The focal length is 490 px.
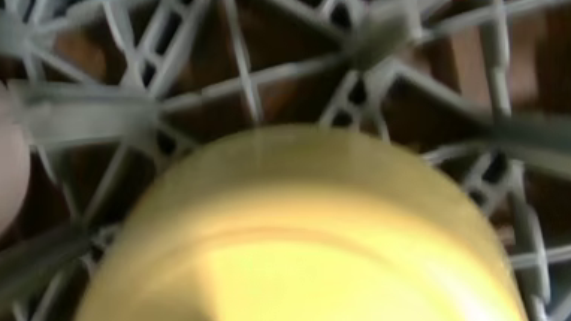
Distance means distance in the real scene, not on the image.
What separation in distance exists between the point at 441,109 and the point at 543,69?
35 mm

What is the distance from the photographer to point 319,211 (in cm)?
9.0

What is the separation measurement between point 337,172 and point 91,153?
115 millimetres

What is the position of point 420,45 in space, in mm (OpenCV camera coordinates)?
(44, -38, 172)

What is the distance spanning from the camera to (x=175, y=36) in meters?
0.171

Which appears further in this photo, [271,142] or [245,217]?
[271,142]

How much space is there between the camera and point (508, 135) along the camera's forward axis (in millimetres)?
156

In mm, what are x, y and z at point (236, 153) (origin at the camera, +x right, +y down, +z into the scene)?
(-12, -2, 113)

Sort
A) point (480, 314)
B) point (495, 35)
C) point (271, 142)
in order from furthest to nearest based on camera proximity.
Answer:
point (495, 35)
point (271, 142)
point (480, 314)

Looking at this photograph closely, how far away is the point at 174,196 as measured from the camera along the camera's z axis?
10.2 cm

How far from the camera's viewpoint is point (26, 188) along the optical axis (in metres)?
0.164

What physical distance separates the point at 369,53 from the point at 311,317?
0.075 meters

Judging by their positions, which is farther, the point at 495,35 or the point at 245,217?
the point at 495,35

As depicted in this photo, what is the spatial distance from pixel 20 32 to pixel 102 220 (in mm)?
72

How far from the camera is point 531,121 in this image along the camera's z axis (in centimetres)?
14.6

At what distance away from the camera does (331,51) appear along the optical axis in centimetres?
16.9

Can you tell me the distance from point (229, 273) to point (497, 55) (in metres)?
0.115

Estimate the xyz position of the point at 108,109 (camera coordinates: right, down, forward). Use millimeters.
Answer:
(-49, -14, 132)

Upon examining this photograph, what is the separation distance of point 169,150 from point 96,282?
8.3 cm

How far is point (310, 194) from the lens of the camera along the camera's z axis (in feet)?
0.301

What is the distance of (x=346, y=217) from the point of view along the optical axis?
3.55 inches

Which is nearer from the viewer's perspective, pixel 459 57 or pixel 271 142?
pixel 271 142

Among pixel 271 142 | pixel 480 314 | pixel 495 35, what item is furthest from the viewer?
pixel 495 35
